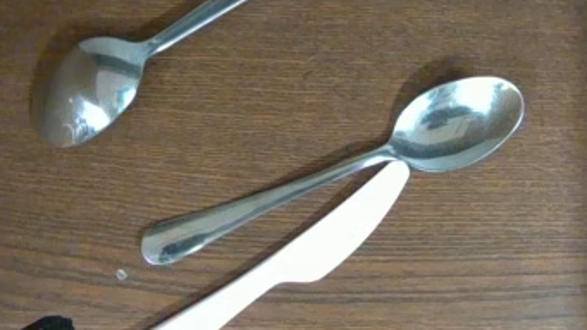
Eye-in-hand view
Q1. I need the actual distance from the surface at column 11, row 153 to the surface at column 396, row 153, not the on-screen one.
a: 7 inches b: 3 inches c: 5 inches
A1. a

Q2. Tell me the distance from the viewpoint to the surface at column 388, row 55.
a: 42 inches b: 22 inches c: 11 inches
A2. c

Q3. Checking: how far is the surface at column 11, row 153 from my camera right now?
a: 6 inches b: 11 inches c: 23 inches
A3. b

Q4. Need depth of the surface at column 563, row 229 from the camera.
a: 39 inches b: 76 inches c: 20 inches d: 11 inches
A4. d

Q5. is the surface at column 396, row 153 closer than 8 inches to the camera
a: Yes b: No
A5. b

Q6. Along the viewing direction, how far away is the surface at column 7, row 114?
a: 11 inches b: 7 inches c: 2 inches d: 4 inches
A6. a

